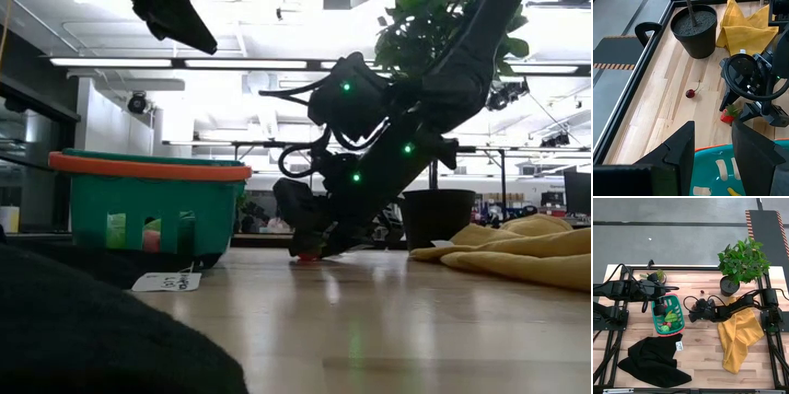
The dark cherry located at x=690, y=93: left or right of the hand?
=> left
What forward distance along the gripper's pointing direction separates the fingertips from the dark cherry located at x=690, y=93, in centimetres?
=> 31.1
